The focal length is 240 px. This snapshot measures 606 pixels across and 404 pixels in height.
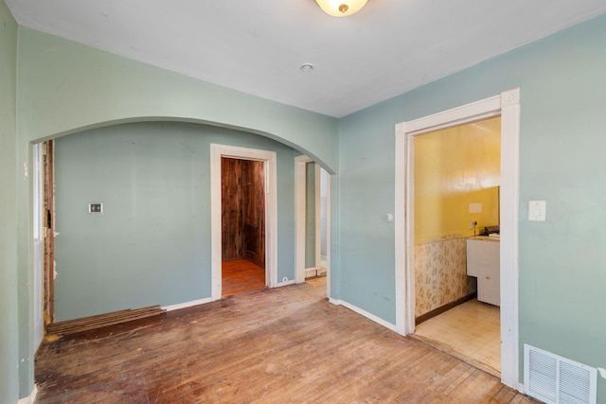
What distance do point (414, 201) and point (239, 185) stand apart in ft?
14.2

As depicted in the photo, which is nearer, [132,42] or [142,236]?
[132,42]

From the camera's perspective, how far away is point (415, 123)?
238cm

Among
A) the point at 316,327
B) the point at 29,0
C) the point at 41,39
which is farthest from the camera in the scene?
the point at 316,327

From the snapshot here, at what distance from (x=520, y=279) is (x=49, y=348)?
3954mm

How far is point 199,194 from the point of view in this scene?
3.26m

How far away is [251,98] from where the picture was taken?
248 cm

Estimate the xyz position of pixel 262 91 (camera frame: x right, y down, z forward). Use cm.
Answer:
(-40, -110, 243)

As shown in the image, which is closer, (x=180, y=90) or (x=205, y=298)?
(x=180, y=90)

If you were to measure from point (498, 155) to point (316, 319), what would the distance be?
12.3 feet

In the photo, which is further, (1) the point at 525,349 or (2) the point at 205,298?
(2) the point at 205,298

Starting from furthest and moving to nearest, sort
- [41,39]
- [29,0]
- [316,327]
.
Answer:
[316,327], [41,39], [29,0]

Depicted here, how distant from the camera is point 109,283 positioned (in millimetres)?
2736

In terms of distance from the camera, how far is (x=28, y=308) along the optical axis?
159 cm

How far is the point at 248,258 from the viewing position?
5.83 metres

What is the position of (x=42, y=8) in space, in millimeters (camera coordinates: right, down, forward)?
(-1520, -1131, 1418)

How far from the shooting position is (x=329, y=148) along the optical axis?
10.2ft

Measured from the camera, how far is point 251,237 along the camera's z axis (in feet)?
18.7

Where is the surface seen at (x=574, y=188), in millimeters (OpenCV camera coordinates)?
(1713, -84, 1537)

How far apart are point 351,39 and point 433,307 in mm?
3008

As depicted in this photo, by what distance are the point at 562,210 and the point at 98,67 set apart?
3367 mm

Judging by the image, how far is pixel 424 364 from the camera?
80.3 inches

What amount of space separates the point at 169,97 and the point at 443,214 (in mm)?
3255
